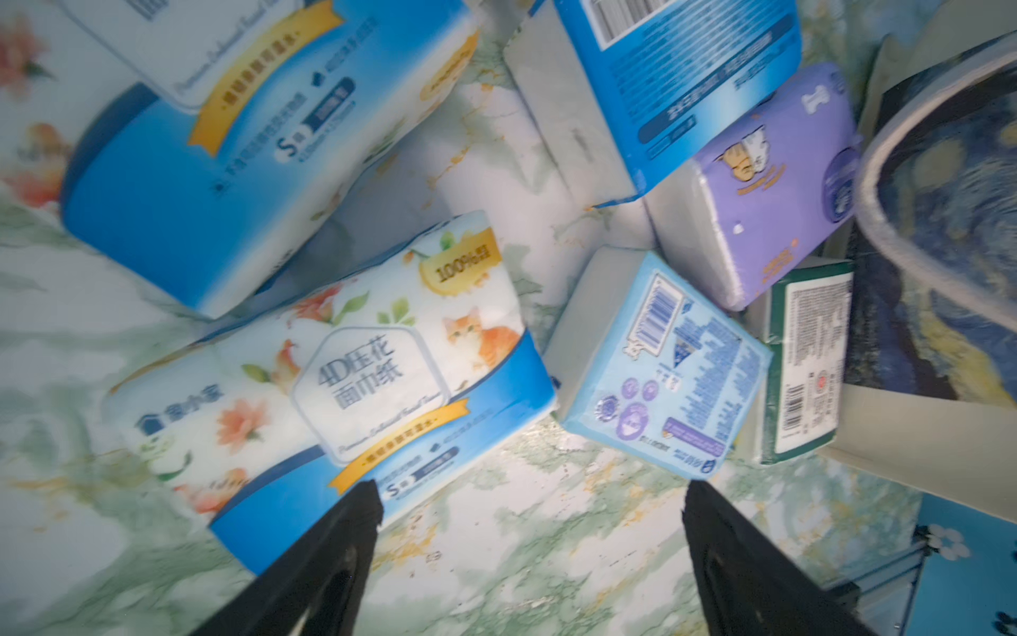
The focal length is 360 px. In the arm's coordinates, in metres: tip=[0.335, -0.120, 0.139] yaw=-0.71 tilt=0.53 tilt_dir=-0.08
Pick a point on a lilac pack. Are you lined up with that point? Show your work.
Lilac pack: pixel (754, 202)
Spot straight below the gripper: (467, 411)
Gap right in the image ≈ 0.169 m
Gap up in the image ≈ 0.082 m
Image right, in the arm's axes = (cos(yaw), sin(yaw)) = (cos(-0.71), sin(-0.71)) = (0.758, -0.652)
Image up, in the arm's axes = (-sin(yaw), cos(yaw)) = (0.652, 0.758)
Move = gap right * image right + gap up * image up = 0.169 * (0.758, -0.652) + 0.082 * (0.652, 0.758) = (0.182, -0.048) m
New position = tip + move = (0.335, -0.120) + (0.182, -0.048) = (0.517, -0.168) m
Distance to move = sqrt(0.182^2 + (-0.048)^2) = 0.188 m
Lined up (within 0.02 m)? 0.188 >= 0.02, so no
